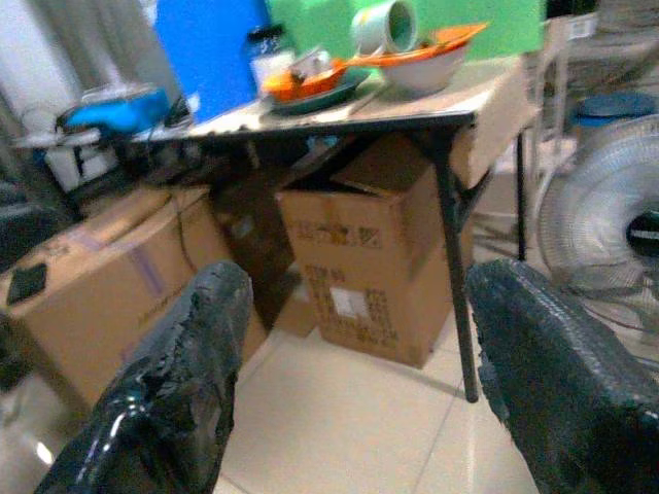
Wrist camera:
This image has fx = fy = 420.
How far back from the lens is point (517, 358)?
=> 78 mm.
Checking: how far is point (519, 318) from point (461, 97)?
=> 600 mm.
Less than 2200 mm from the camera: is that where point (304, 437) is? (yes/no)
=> Yes.
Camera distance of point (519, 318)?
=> 76 mm.
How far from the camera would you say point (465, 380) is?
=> 880 mm.
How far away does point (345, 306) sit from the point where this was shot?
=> 1041 mm.
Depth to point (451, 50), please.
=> 617 mm.
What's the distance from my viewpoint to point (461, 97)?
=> 609 mm.
